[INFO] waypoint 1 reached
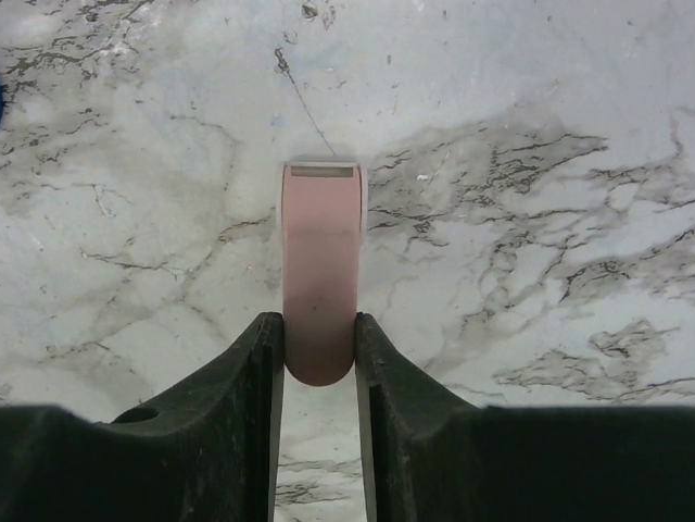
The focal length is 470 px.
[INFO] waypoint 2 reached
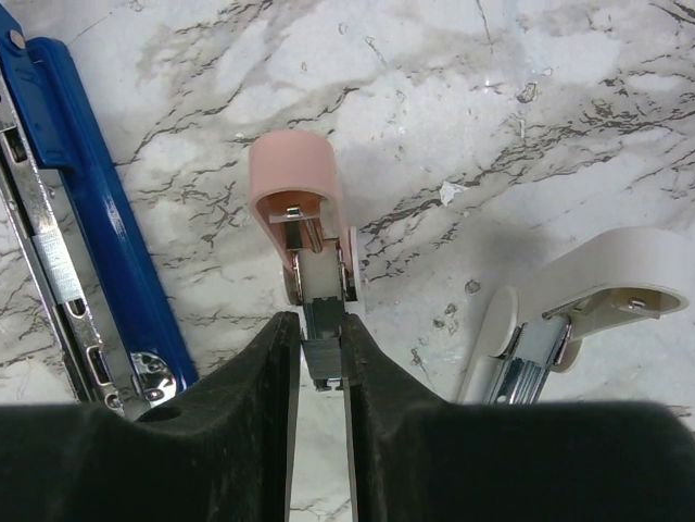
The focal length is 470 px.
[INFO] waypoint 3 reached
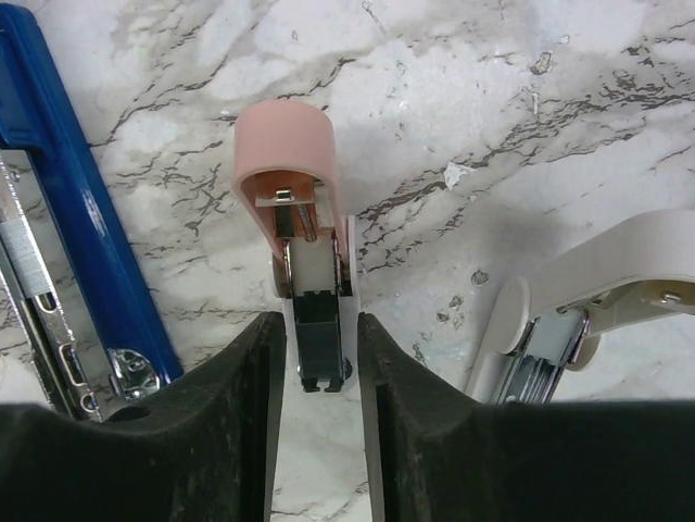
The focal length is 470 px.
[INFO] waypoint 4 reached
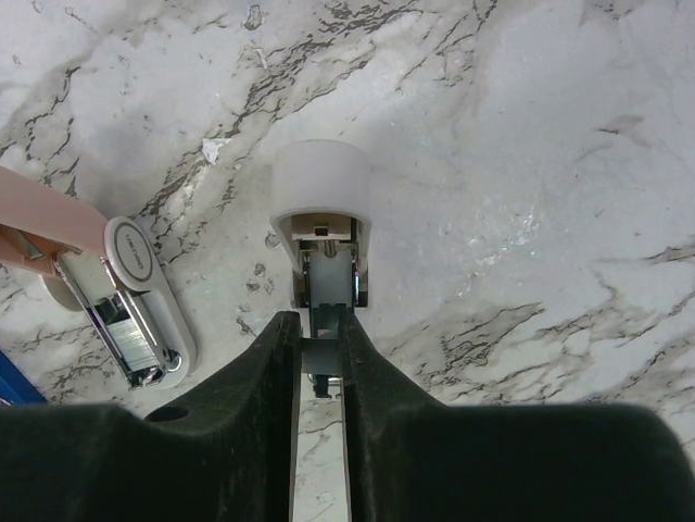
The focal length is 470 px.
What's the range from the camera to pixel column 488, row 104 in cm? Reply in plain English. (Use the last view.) It's about 15.6 centimetres away.
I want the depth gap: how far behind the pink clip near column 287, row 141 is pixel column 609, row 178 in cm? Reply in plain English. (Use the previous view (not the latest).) It's 6.7 centimetres farther away.
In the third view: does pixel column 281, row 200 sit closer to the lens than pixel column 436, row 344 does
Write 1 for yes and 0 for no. 1
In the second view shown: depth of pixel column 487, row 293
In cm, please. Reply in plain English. Close to 18.2 centimetres.
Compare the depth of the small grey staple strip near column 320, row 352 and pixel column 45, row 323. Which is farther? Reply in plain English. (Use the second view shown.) The more distant is pixel column 45, row 323.
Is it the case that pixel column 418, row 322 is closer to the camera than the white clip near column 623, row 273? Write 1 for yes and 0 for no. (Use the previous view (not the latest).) 0
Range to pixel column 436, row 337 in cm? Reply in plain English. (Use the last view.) Looks like 17.9 centimetres.
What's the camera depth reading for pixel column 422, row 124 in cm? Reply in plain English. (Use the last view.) 15.8 centimetres, roughly.
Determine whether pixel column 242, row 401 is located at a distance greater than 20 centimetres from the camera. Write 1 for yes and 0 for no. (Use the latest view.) 0
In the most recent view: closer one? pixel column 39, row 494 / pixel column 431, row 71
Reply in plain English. Should be pixel column 39, row 494.
